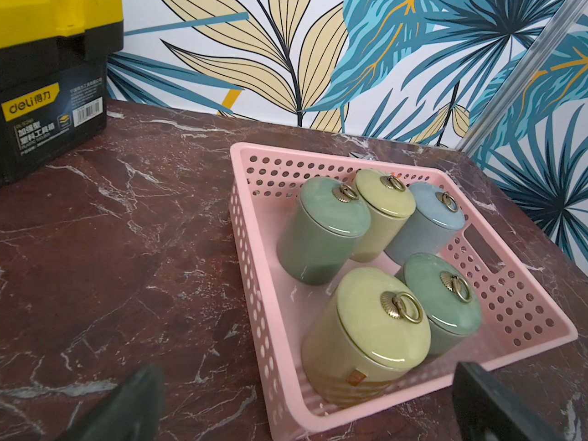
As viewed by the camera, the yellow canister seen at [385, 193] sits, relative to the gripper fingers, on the right.
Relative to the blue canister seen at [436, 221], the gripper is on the left.
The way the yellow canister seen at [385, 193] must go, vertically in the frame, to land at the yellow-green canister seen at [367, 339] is down.
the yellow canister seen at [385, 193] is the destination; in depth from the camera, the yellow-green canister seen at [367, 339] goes farther
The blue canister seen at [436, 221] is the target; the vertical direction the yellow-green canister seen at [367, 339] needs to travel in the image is up.
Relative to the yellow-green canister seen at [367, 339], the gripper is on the left.
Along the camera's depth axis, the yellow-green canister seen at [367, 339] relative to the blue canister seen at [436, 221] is closer.
